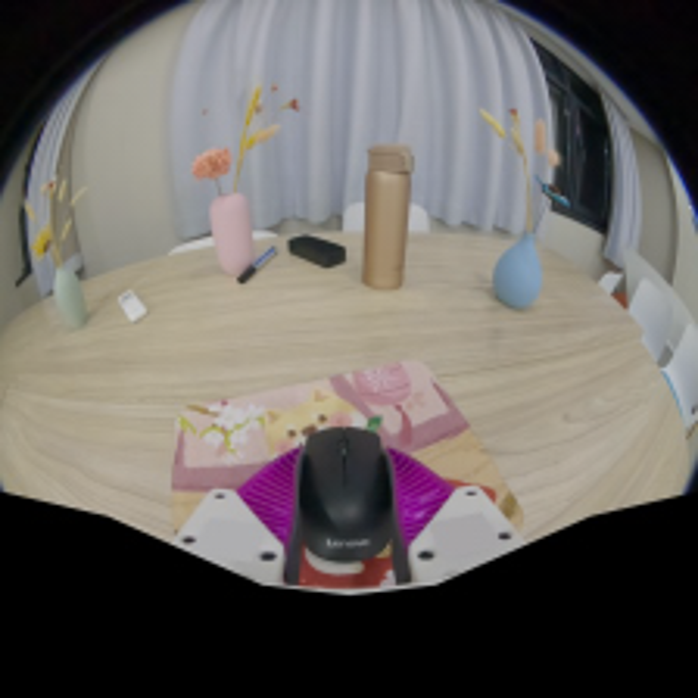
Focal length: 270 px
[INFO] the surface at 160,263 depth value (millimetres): 530
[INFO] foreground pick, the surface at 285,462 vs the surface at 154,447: surface at 285,462
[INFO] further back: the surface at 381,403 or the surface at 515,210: surface at 515,210
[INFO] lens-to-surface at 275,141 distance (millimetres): 716
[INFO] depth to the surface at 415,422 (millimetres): 226
